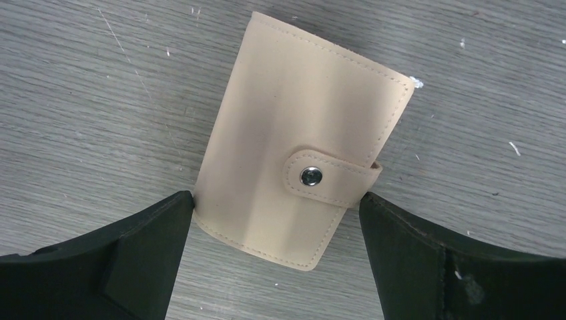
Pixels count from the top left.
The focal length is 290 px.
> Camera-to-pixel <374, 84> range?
4.5 inches
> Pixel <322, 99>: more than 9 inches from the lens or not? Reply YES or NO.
NO
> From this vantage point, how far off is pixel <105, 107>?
5.7 inches
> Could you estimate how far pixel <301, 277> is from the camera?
6.9 inches
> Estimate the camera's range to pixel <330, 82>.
4.5 inches
